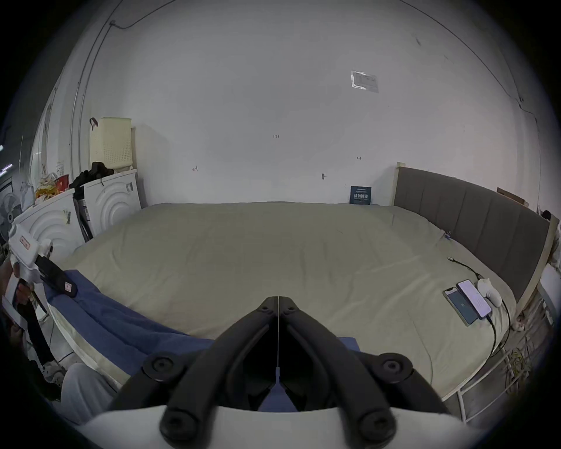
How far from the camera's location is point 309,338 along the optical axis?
6.2 cm

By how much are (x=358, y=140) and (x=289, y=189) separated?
63.0 cm

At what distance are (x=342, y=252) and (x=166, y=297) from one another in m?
0.536

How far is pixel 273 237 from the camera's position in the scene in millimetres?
632

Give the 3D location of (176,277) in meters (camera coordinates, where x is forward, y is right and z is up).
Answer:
(0.395, -0.296, -0.149)

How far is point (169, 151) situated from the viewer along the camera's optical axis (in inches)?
42.79

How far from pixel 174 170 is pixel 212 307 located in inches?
50.09

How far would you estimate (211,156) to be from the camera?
3.626 ft

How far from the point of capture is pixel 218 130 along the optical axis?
3.384ft

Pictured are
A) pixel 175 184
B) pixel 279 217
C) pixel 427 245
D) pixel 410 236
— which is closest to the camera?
pixel 427 245

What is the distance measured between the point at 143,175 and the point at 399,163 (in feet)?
7.213

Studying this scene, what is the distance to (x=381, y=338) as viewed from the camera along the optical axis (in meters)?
0.236

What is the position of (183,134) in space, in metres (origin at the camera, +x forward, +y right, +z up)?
(1.039, -0.762, 0.710)

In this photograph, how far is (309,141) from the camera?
1047 millimetres

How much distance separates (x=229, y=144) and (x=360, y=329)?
49.10 inches

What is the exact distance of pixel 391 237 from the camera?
590 millimetres

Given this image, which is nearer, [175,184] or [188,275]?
[188,275]

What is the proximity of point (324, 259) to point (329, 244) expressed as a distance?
9.6cm

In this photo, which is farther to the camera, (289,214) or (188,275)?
(289,214)

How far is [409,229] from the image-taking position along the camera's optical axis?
0.638m

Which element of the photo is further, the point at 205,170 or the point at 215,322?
the point at 205,170

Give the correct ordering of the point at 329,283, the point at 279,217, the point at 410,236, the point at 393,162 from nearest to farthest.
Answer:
the point at 329,283 → the point at 410,236 → the point at 279,217 → the point at 393,162

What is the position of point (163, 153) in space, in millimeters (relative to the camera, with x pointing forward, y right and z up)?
(1091, -993, 605)
